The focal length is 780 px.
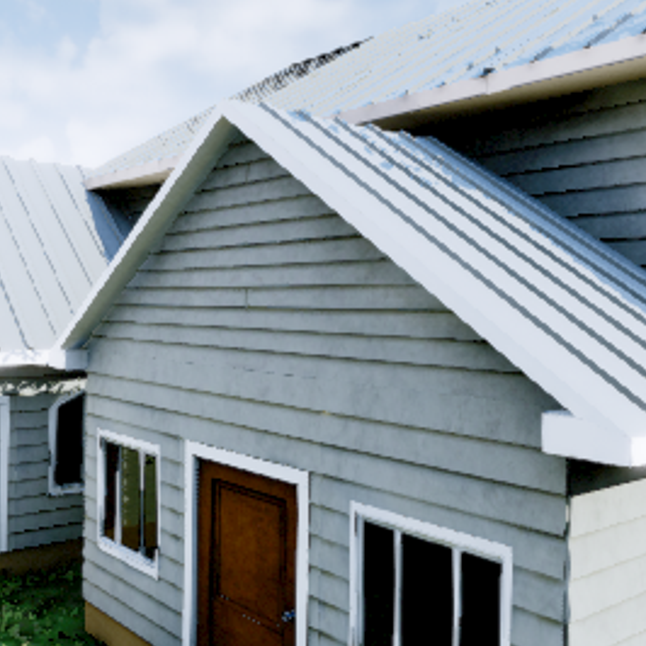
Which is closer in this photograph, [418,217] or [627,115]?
[418,217]

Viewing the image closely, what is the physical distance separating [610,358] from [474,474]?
1114 millimetres

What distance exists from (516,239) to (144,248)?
12.0 feet

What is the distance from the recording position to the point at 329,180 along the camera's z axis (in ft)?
19.5

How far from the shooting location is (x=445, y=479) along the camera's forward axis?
18.0 feet

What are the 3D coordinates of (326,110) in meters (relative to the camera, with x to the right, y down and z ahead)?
(-0.01, -2.72, 9.96)

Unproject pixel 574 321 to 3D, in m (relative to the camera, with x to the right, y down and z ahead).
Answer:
(1.61, -0.02, 5.51)

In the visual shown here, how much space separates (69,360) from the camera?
895 centimetres

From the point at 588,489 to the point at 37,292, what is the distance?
863 cm

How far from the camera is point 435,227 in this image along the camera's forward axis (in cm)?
608

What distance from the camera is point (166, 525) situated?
788 centimetres

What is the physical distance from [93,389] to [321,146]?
14.1ft

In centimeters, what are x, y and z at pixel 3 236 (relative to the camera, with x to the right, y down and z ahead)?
(-513, -139, 1176)

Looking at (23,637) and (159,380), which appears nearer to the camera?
(159,380)

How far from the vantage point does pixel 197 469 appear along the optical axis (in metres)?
7.57

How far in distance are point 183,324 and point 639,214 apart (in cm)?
437

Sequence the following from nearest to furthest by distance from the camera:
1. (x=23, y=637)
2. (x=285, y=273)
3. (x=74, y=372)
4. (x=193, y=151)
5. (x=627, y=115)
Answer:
(x=285, y=273) → (x=193, y=151) → (x=627, y=115) → (x=23, y=637) → (x=74, y=372)

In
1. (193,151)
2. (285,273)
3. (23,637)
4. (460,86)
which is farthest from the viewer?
(23,637)

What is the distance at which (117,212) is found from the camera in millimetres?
13992

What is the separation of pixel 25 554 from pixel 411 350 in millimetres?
7831

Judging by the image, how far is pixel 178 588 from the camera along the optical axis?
7749mm

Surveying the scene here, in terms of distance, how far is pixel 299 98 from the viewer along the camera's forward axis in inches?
463

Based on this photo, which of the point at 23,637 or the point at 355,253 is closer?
the point at 355,253
